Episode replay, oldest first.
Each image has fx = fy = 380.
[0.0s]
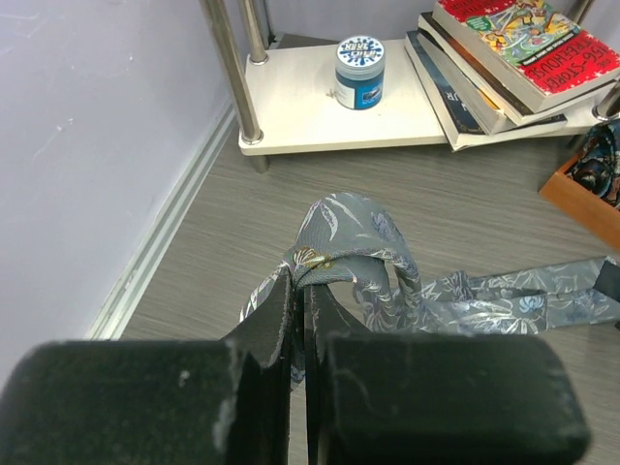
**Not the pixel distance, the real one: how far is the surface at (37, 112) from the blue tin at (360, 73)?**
Around 358 millimeters.

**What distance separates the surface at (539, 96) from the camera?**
Around 410 millimeters.

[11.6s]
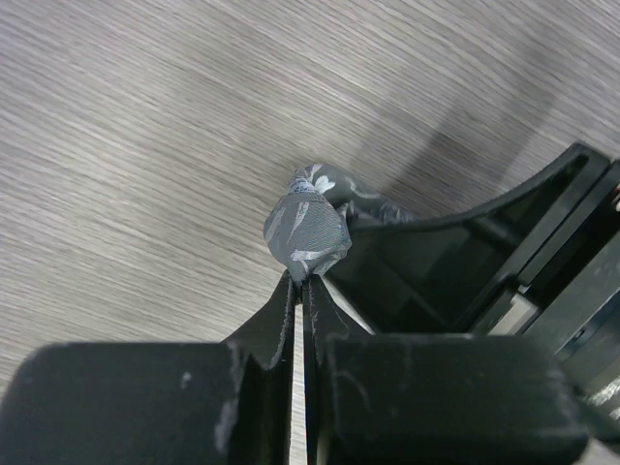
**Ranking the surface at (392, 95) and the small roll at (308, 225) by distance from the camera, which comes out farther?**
The surface at (392, 95).

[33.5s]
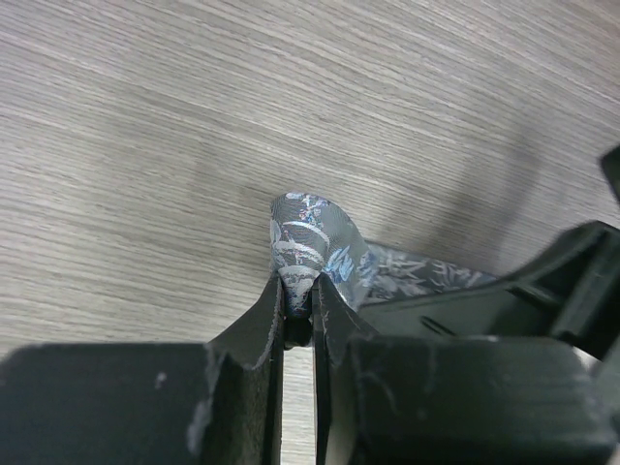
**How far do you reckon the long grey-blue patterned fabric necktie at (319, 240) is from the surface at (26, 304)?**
Around 141 millimeters.

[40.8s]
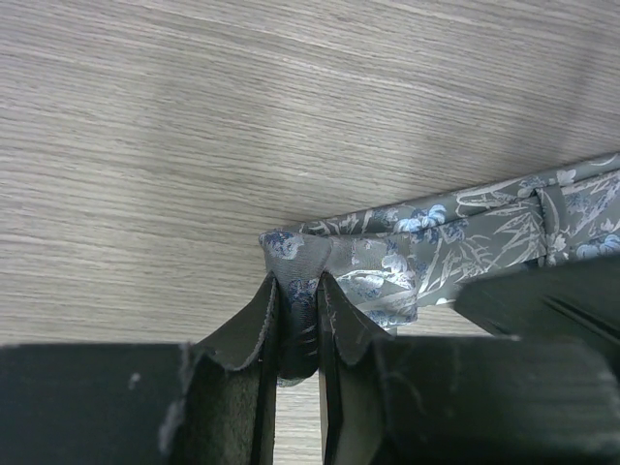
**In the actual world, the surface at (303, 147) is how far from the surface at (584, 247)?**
Around 164 millimeters.

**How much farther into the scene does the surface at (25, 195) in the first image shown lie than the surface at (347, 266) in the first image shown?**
Around 253 millimeters.

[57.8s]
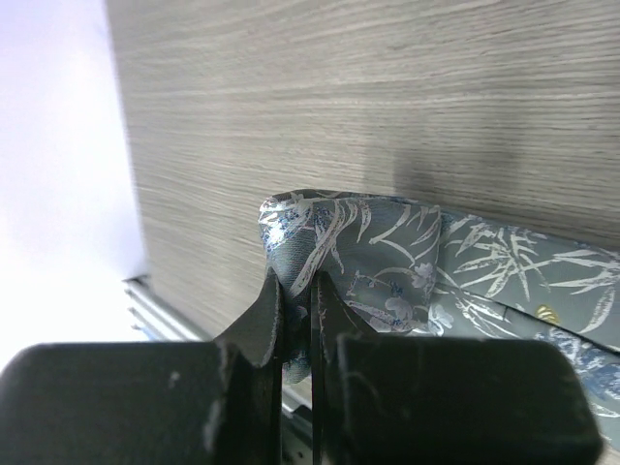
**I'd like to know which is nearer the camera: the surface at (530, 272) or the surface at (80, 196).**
The surface at (530, 272).

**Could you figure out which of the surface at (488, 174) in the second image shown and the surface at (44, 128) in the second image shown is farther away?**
The surface at (488, 174) in the second image shown.

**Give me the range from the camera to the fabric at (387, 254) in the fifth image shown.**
Around 158 millimeters.

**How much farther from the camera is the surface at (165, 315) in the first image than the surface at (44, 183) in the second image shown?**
304 millimeters.

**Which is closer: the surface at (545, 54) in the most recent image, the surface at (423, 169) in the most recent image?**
The surface at (545, 54) in the most recent image.

